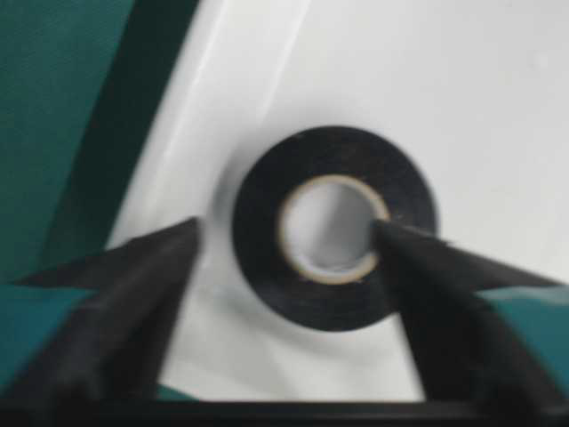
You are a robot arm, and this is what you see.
Query: How far back from the lens is the spot at pixel 374,121?
Result: Approximately 8.0 inches
Query: Need to know the nearer one: the spot at pixel 86,319 or the spot at pixel 454,196.
Result: The spot at pixel 86,319
Query: what is distance of the black roll seen at 333,227 to the camera
Result: Approximately 8.0 inches
Query: Estimate the camera's range to the spot at pixel 433,21.
Result: Approximately 8.0 inches
Query: What's the camera depth reading for the spot at pixel 91,174?
Result: Approximately 8.4 inches
Query: Along the viewing direction, how far away is the spot at pixel 216,334?
Result: Approximately 8.2 inches
Query: Work out how far the spot at pixel 136,300 is from the camera's viewpoint.
Result: Approximately 5.0 inches
Query: What distance is there between the black roll seen at 333,227 and the spot at pixel 136,300?
Result: Approximately 3.7 inches
